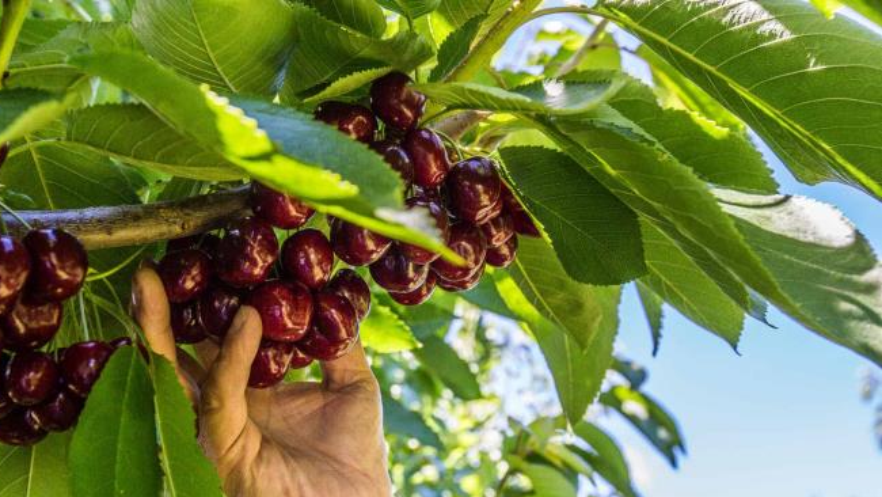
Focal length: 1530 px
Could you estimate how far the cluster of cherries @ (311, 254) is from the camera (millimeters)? Depth: 647 millimeters.
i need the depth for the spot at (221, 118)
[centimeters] The camera is 46.4 centimeters from the spot at (221, 118).
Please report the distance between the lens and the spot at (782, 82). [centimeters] Around 61.2 centimeters.
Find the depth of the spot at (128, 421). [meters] The depth is 0.578 meters.
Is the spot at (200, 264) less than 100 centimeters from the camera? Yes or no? Yes.
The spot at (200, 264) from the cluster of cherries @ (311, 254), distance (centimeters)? Straight line: 4.7 centimeters.
